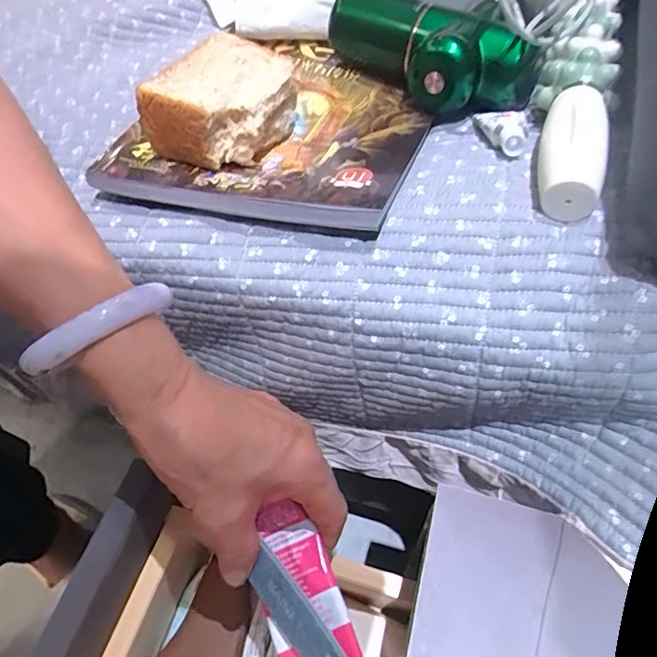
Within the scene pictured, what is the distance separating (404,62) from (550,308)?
187mm

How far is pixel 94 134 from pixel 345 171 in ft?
0.580

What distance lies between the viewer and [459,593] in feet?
0.785

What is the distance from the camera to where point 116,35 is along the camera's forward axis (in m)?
0.412

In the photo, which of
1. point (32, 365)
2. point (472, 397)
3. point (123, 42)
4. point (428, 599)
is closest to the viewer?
point (32, 365)

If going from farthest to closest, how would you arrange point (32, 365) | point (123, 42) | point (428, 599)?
point (123, 42) > point (428, 599) > point (32, 365)

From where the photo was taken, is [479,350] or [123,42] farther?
[123,42]

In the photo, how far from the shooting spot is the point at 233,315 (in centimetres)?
29.2

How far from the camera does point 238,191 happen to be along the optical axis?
0.869 feet

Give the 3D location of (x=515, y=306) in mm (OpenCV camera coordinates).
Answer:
(85, -10, 237)

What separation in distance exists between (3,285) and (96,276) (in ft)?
0.118

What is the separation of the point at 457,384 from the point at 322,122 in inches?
7.04

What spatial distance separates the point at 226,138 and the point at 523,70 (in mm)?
182

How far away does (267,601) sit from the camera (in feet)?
0.863

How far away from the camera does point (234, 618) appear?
319 millimetres

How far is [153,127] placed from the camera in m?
0.272

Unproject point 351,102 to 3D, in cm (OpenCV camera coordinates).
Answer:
(1.4, -14.4, 33.0)

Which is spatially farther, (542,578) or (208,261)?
(208,261)

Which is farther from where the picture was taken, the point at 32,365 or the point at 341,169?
the point at 341,169

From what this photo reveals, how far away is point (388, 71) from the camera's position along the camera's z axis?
0.340 metres

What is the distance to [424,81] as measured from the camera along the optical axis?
1.006 feet

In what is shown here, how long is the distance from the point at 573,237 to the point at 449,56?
0.136m

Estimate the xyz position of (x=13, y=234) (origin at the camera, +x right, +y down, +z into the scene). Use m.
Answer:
(-0.124, -0.037, 0.205)
